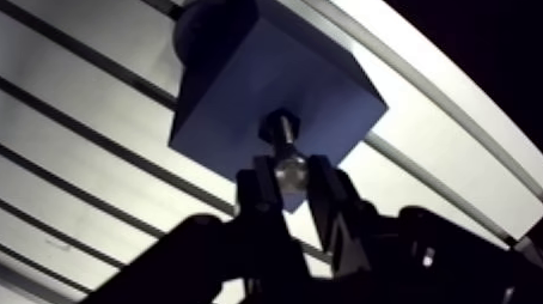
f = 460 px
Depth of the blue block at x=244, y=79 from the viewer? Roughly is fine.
About 19 cm
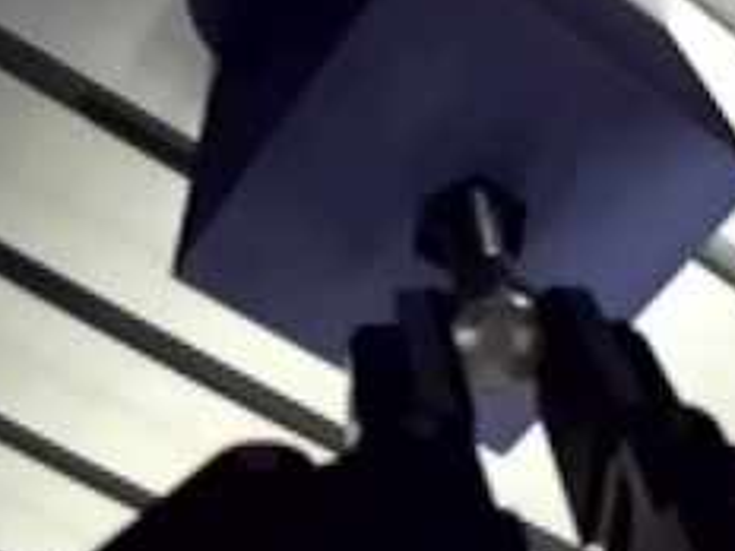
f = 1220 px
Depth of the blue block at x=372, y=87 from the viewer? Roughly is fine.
About 19 cm
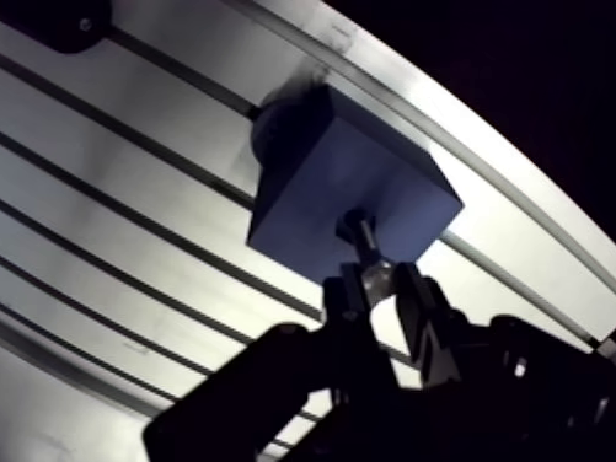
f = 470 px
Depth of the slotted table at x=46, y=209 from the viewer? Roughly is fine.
About 29 cm
